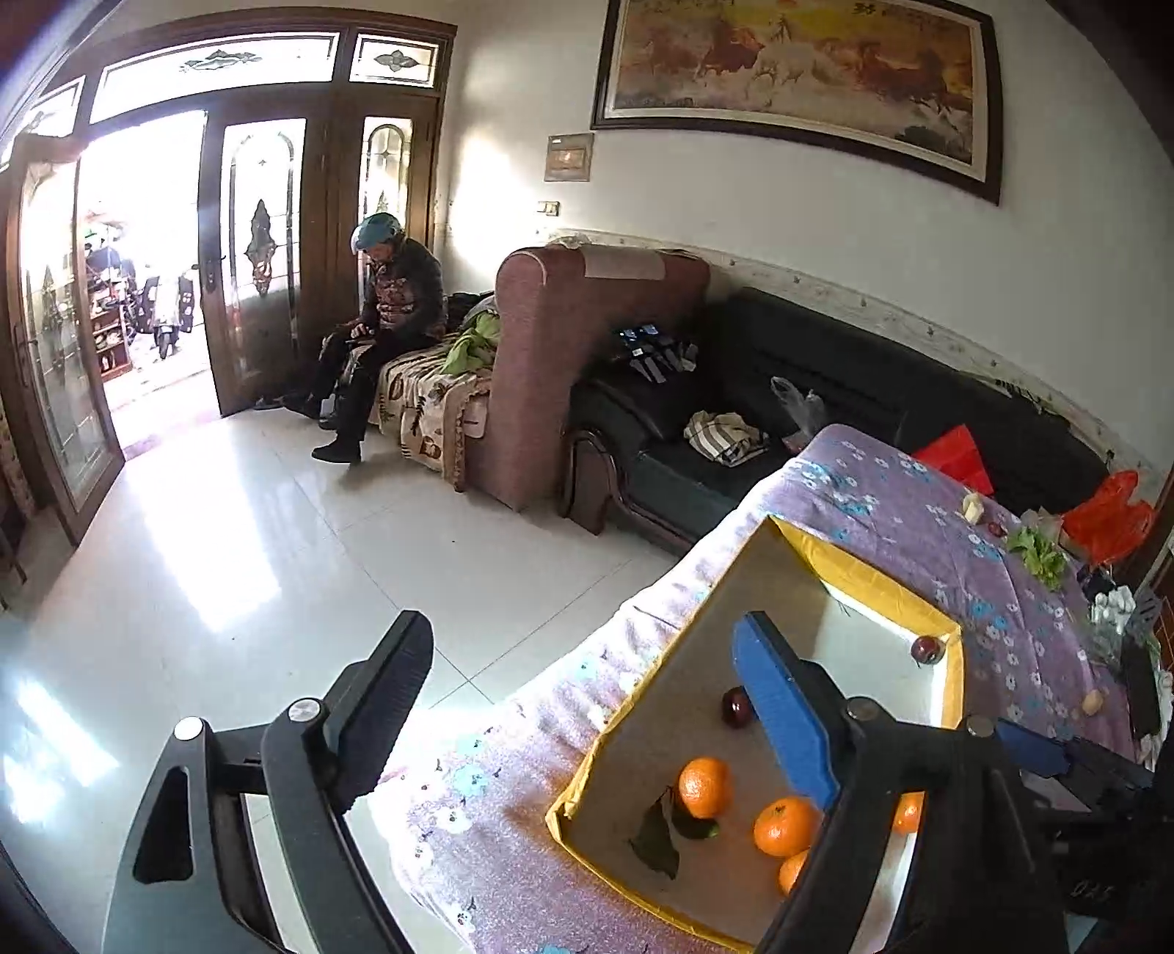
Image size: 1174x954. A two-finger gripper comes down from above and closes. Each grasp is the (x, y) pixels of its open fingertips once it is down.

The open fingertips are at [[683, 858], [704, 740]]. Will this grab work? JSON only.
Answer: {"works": true}

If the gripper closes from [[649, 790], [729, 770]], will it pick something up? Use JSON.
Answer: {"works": true}

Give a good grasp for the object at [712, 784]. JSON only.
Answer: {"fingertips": [[661, 765], [725, 833]]}

